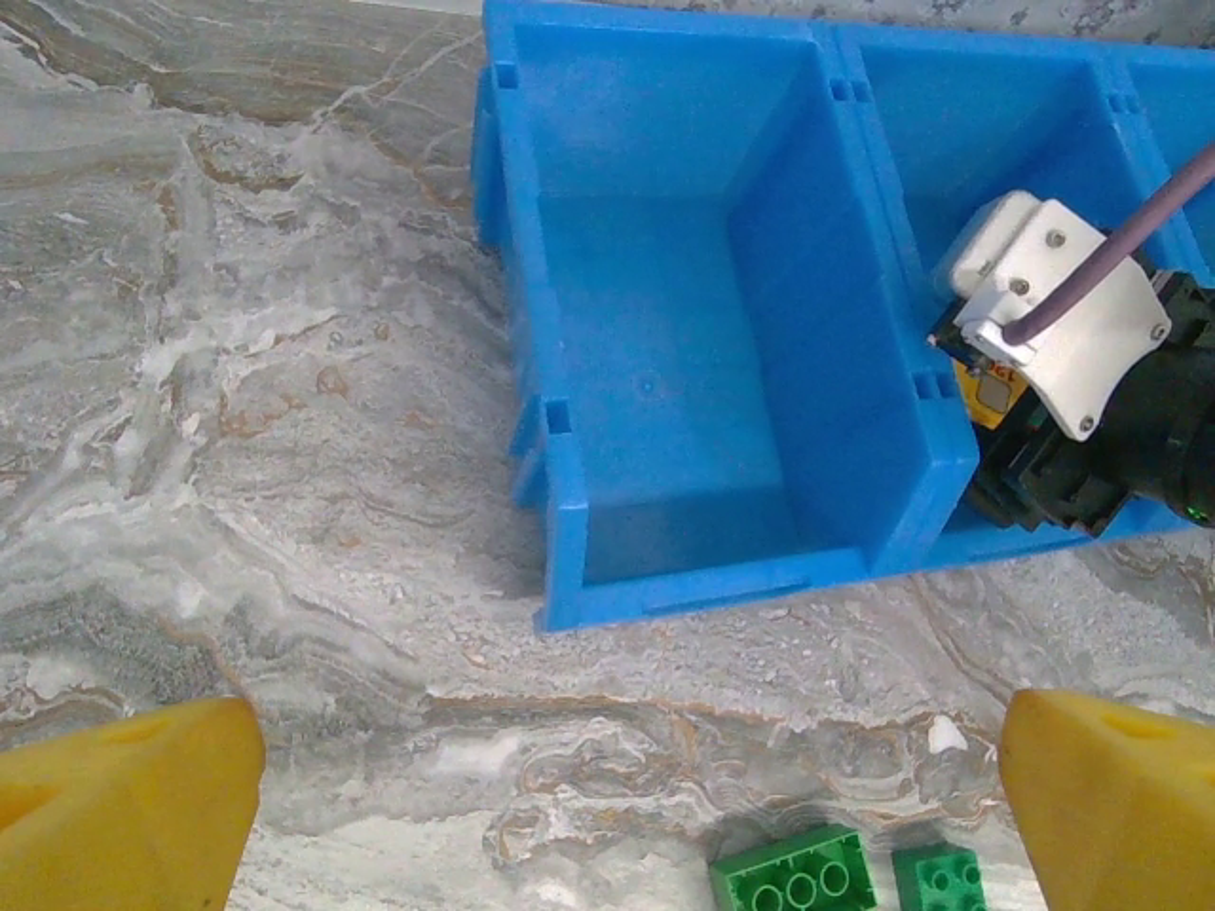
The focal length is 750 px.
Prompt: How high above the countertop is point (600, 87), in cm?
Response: 8.3 centimeters.

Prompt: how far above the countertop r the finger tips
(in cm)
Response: 24.5 centimeters.

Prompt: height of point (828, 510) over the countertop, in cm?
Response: 3.5 centimeters.

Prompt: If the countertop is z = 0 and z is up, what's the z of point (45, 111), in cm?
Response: 0.0 centimeters.

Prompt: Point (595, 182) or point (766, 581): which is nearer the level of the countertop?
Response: Point (595, 182).

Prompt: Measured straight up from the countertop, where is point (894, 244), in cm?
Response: 10.9 centimeters.

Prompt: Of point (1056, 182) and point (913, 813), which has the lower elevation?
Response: Point (913, 813).

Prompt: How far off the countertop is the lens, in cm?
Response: 34.1 centimeters.

